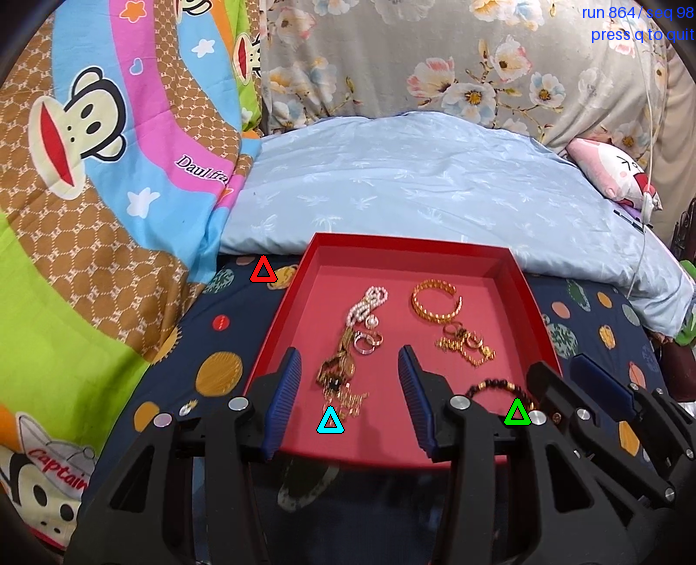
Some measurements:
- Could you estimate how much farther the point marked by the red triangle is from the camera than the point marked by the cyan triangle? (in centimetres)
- 15.1 cm
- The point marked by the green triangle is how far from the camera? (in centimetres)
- 18.0 cm
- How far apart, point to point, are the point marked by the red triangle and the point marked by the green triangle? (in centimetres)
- 33.5 cm
